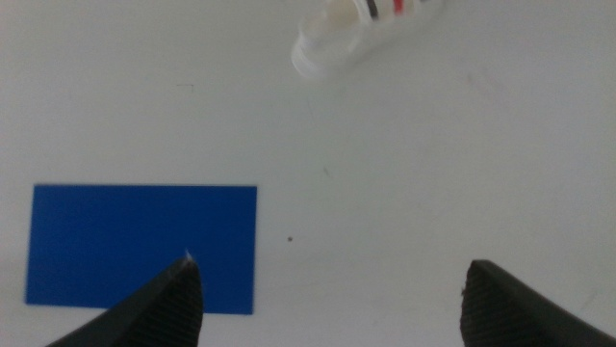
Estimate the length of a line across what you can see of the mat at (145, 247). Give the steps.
Actual size: about 19.6 cm
Opposite edges: (28, 244), (255, 250)
Apparent size = sqrt((255 - 28)^2 + (250 - 244)^2) = 227 px
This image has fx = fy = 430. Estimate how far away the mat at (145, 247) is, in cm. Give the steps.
Depth = focal length * actual size / apparent size = 430 * 19.6 / 227 = 37.1 cm
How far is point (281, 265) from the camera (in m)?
0.333
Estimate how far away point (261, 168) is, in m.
0.350
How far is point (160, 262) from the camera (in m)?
0.348
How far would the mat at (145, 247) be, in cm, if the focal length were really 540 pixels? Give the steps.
Depth = focal length * actual size / apparent size = 540 * 19.6 / 227 = 46.6 cm
